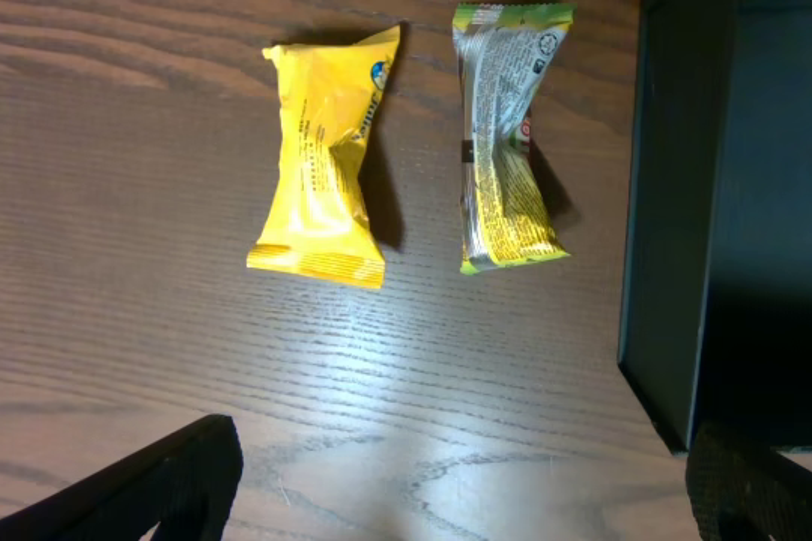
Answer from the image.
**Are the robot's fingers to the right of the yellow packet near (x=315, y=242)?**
Yes.

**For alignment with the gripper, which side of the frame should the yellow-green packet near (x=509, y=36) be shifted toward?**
Left.

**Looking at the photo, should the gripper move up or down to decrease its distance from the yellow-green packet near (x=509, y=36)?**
Up.

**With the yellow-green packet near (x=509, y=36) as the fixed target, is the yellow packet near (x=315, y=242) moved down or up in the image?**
Up.

